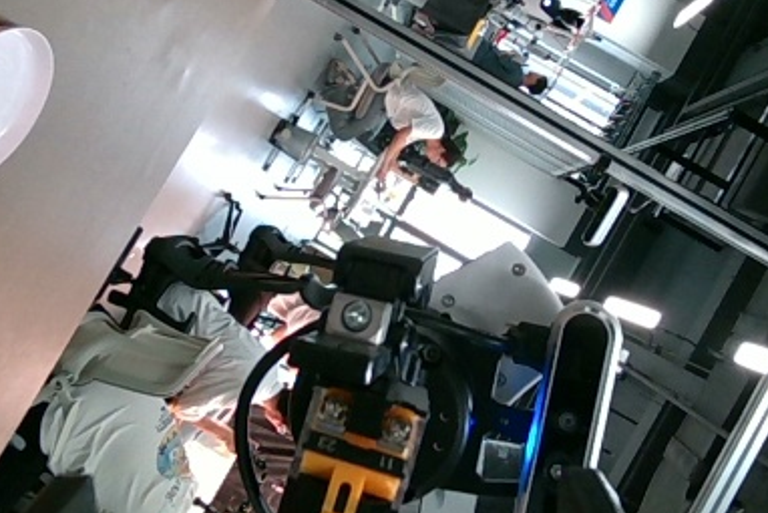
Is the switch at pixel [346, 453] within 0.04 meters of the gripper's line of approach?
no
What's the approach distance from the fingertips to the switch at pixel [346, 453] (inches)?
5.5 inches
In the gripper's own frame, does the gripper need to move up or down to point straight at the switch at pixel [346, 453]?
down
